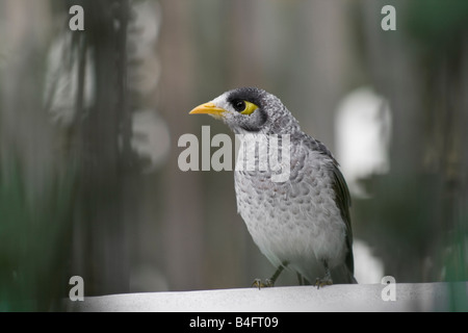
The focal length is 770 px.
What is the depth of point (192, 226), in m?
0.621
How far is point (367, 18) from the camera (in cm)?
59.5
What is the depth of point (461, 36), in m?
0.499
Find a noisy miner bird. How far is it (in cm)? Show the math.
Position in the image: (292, 202)
Endpoints: (240, 87), (332, 283)
Size in pixels = √((332 − 240)² + (283 − 87)²) = 217 px
Physical size ≈ 17.5 cm
Distance = focal length × physical size / size in pixels = 770 × 17.5 / 217 = 62.1 cm
